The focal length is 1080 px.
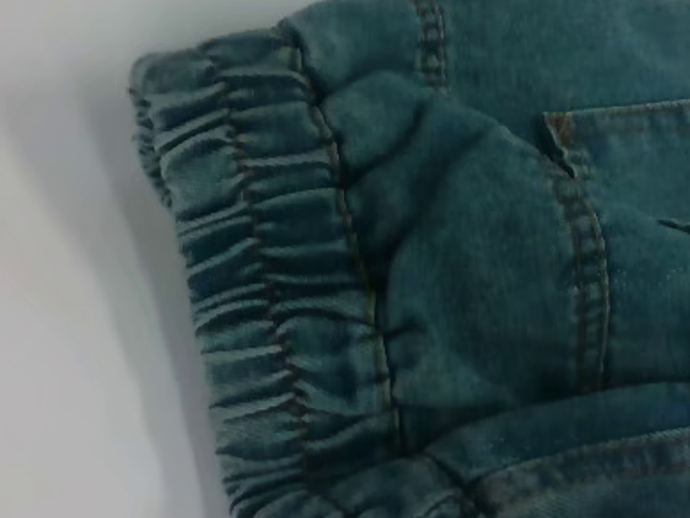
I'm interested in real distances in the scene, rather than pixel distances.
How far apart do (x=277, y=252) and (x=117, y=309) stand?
4.0cm

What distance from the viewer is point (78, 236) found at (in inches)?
10.36

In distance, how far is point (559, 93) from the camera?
1.064ft

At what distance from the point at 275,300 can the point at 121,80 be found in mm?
76

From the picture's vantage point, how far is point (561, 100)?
324 mm

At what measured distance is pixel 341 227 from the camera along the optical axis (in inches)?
10.40

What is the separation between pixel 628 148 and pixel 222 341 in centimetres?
14.8

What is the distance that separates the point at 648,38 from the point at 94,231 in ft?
0.631

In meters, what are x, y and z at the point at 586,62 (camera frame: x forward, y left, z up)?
(0.333, -0.075, 0.061)

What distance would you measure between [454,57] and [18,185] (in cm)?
12.6

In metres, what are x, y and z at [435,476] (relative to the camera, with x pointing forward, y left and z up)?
(0.246, -0.021, -0.050)

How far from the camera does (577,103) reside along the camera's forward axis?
32.5cm

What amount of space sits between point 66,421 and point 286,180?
0.245 ft

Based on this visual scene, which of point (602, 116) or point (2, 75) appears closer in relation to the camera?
point (2, 75)

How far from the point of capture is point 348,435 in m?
0.249

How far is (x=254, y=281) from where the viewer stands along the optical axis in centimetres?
25.4

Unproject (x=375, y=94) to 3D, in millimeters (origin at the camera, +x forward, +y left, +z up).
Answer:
(278, -8, 42)

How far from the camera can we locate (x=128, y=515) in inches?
9.51

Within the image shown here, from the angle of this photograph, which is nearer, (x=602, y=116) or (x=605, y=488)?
(x=605, y=488)

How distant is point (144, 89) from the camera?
0.854ft
